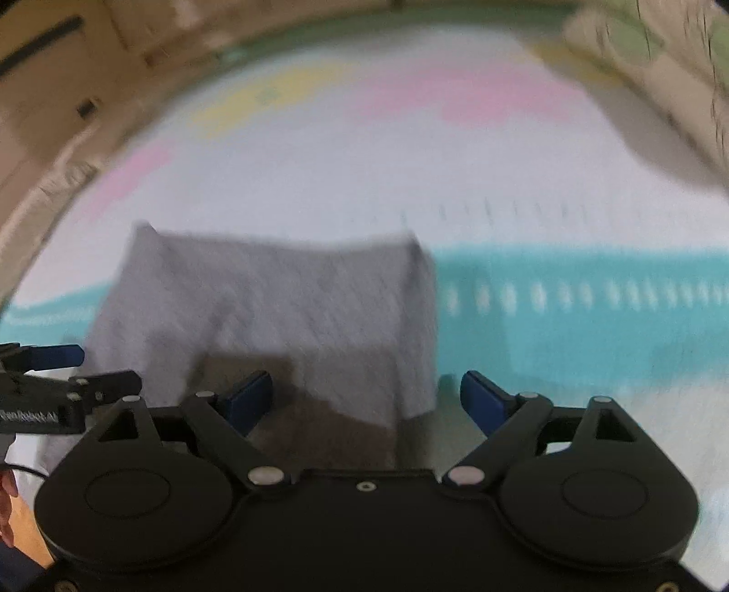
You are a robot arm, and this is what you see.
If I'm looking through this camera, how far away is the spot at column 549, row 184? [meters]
0.246

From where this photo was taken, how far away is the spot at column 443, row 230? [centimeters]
23.8

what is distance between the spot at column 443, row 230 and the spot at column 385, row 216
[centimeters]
4.9

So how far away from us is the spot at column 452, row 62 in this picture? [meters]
0.466

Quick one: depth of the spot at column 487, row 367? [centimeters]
17.4

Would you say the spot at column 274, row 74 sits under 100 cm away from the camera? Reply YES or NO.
YES.

